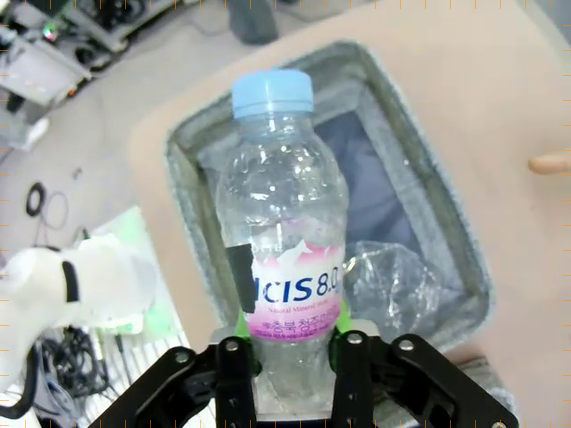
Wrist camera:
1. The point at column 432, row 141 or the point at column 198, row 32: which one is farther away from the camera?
the point at column 198, row 32
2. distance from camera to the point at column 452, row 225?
0.261 m
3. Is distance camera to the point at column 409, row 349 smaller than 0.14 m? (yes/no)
yes
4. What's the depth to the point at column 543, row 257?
0.278 m
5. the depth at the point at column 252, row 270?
0.099 m
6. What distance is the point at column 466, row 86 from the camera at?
0.316 m
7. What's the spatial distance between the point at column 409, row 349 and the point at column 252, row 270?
0.057 m
